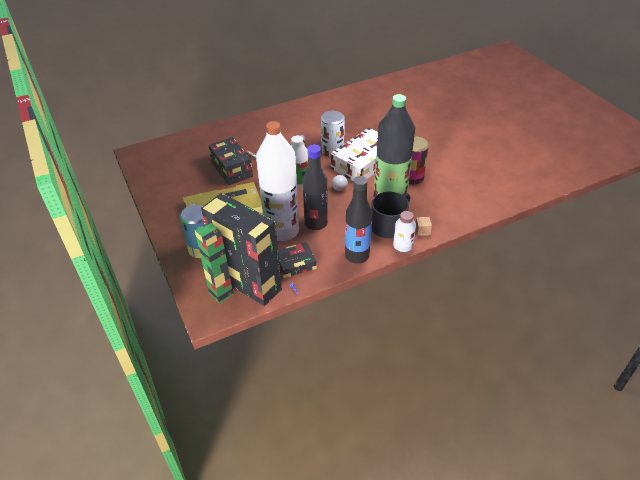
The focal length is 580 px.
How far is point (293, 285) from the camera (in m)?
1.324
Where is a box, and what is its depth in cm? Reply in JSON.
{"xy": [296, 260], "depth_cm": 134.8}
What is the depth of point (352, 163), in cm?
156.2
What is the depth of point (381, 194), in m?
1.443
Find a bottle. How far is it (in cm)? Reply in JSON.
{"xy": [394, 149], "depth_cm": 136.3}
